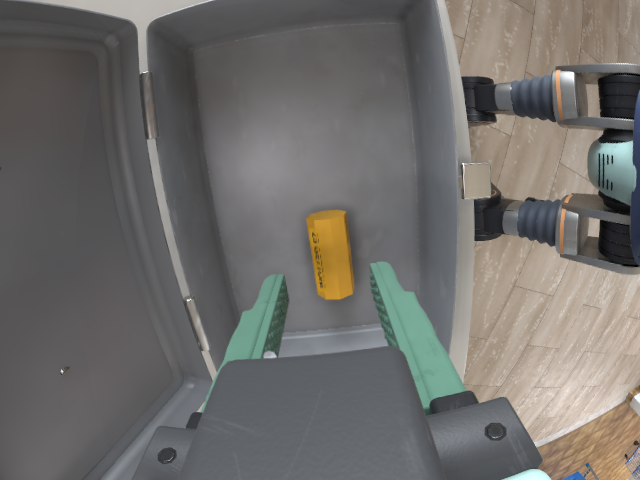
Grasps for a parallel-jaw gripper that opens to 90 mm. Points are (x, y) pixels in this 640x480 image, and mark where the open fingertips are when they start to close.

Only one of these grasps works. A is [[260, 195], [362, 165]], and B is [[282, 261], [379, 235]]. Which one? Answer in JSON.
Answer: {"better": "B", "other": "misses"}

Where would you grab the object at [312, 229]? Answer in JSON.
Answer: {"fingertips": [[297, 255], [363, 246]]}

